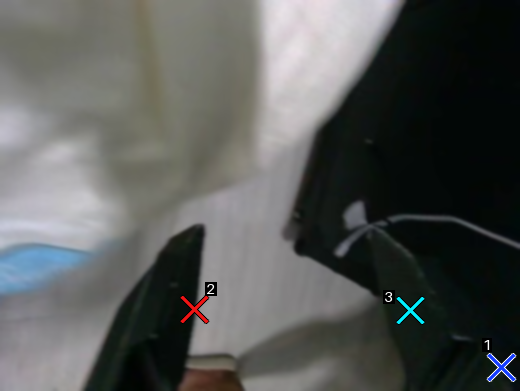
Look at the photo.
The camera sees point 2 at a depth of 0.097 m.
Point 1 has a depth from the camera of 0.062 m.
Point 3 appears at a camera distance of 0.082 m.
